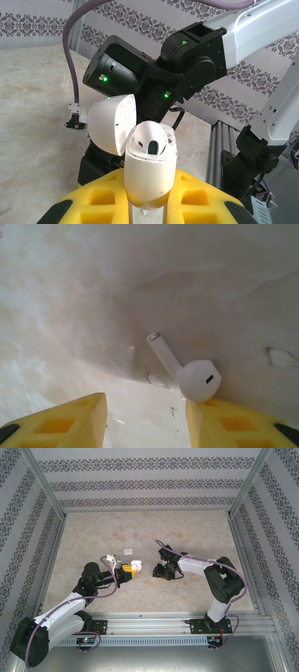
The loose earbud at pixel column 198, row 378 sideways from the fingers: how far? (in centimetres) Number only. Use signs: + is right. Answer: +2.0
